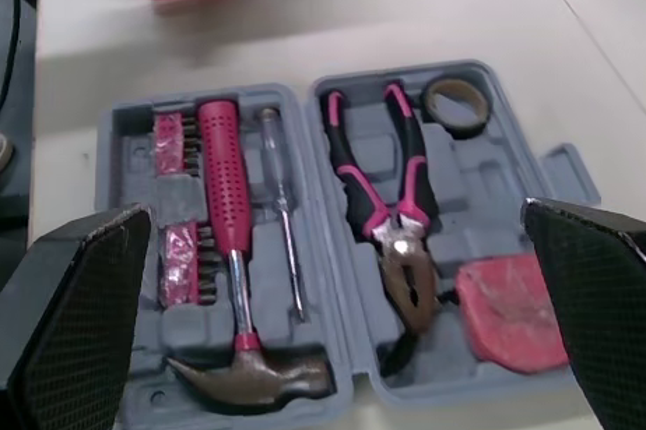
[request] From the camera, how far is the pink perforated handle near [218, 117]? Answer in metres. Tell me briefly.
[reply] It's about 0.334 m away.
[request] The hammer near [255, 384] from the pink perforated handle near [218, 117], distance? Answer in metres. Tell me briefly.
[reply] The distance is about 0.157 m.
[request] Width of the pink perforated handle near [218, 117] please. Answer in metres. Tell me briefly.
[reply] About 0.022 m.
